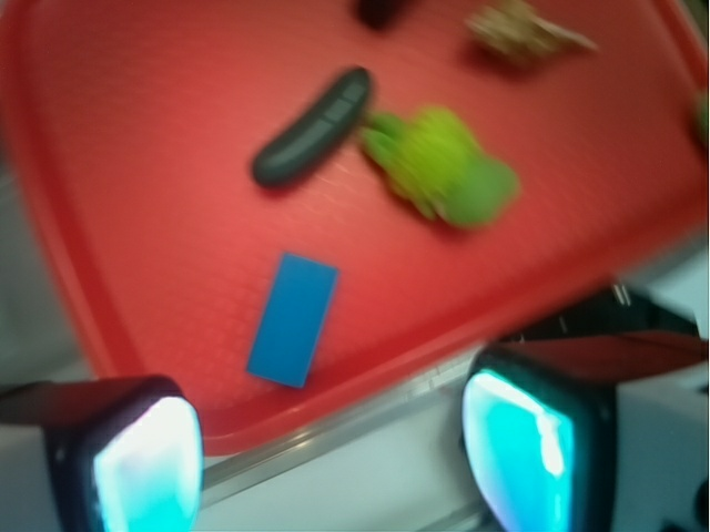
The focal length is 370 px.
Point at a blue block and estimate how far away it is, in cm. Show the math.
Position in the image: (304, 285)
Opposite edges: (265, 311), (320, 329)
Size in the image = sqrt((320 - 265)^2 + (329 - 311)^2) = 58 px
Physical size: about 3.0 cm
Distance = focal length * physical size / size in the image = 370 * 3.0 / 58 = 19.1 cm
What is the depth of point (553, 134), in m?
0.208
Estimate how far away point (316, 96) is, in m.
0.192
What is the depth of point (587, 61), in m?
0.209
